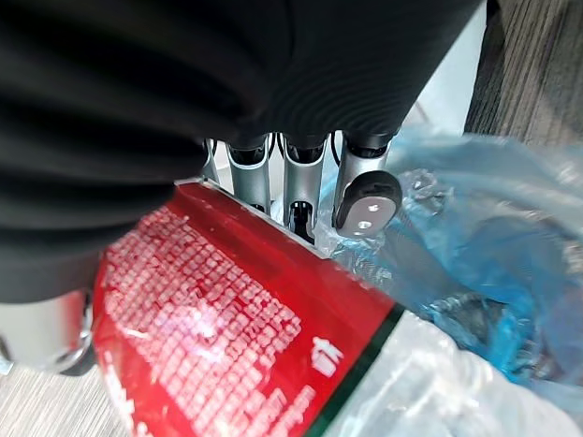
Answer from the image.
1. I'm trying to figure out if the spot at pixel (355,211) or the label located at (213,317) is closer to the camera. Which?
label located at (213,317)
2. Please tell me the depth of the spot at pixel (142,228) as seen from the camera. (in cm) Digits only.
8.2
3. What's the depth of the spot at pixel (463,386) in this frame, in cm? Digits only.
6.3
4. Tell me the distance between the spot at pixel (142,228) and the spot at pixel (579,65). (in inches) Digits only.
27.5
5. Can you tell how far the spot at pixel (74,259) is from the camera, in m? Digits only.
0.064
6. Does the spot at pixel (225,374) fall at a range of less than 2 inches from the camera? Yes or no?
No
